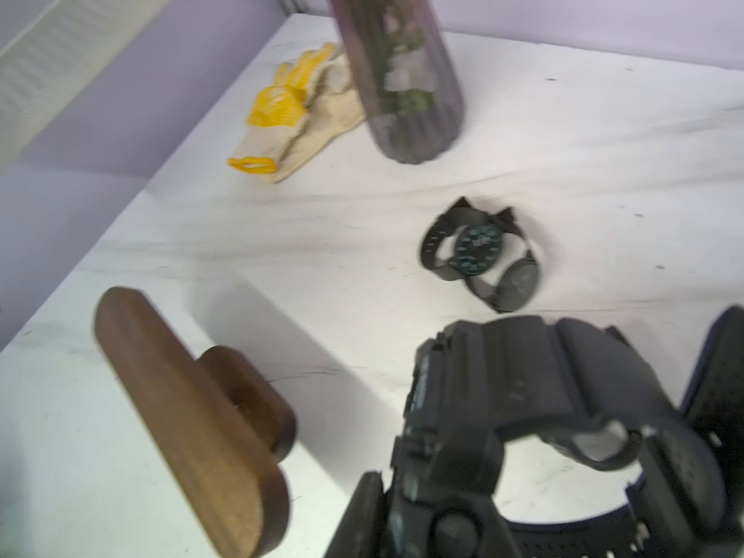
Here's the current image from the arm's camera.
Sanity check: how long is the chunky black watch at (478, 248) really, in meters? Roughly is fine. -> Approximately 0.10 meters.
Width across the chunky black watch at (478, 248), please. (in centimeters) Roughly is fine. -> Close to 7 centimeters.
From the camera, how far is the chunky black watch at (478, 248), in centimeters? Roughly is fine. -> The depth is 25 centimeters.
